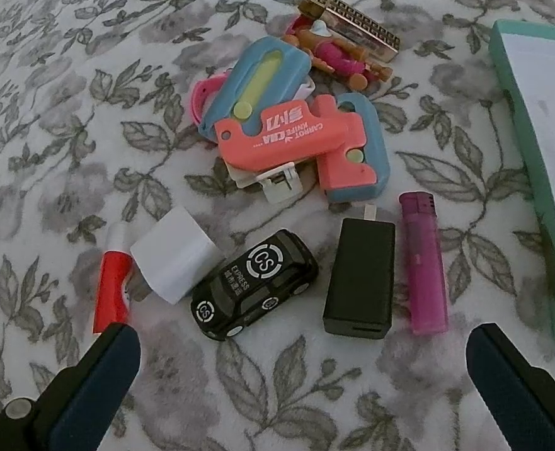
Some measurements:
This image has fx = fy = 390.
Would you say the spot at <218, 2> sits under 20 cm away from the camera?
no

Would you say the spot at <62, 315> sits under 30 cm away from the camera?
yes

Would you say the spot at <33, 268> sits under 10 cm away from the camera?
no

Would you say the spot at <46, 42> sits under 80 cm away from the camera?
yes

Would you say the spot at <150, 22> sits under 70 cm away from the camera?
yes

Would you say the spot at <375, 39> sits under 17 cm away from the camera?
no

